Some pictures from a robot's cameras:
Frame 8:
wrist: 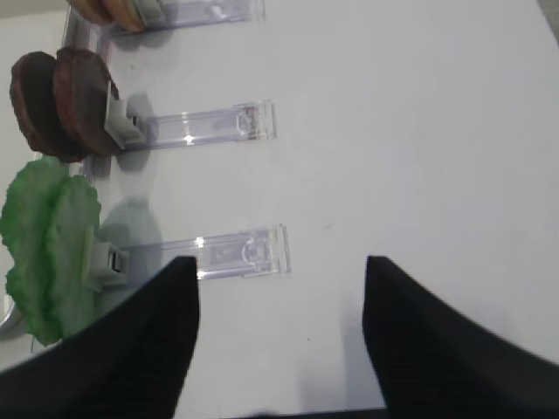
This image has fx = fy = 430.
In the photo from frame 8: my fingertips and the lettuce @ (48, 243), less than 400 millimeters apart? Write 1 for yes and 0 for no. 1
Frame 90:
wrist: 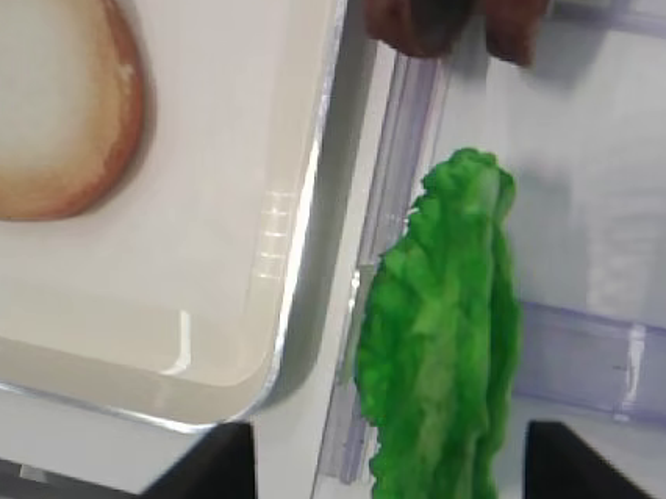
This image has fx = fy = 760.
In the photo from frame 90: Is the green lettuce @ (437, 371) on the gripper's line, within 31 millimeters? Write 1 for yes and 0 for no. 1
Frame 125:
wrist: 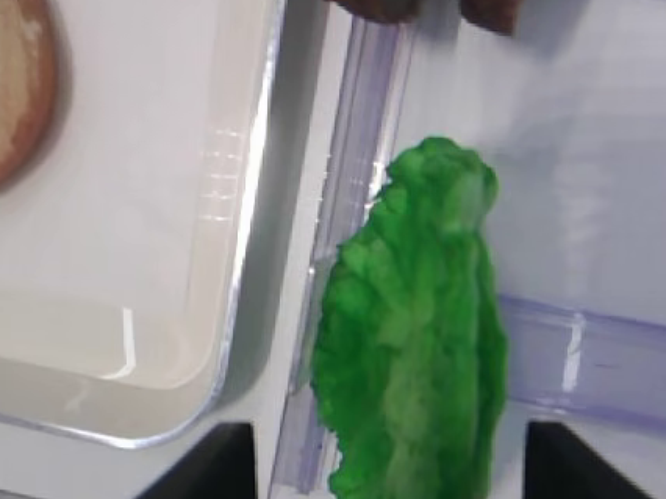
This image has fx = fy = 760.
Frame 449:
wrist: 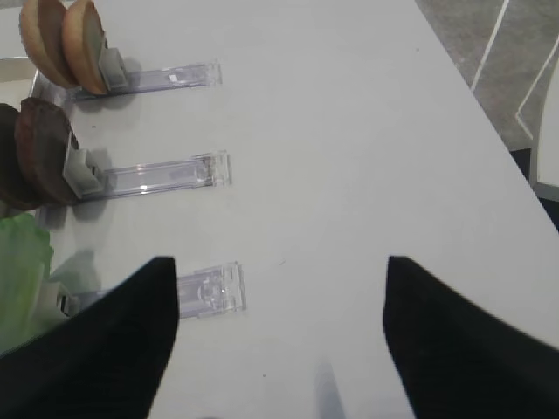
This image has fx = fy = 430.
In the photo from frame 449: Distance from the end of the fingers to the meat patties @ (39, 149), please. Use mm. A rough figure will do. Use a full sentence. From the fingertips, the distance to the meat patties @ (39, 149) comes to 284 millimeters.
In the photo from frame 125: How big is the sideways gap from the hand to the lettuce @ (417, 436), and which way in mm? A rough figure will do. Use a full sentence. The arm's lateral step to align the jaws with the lettuce @ (417, 436) is 6 millimeters right.
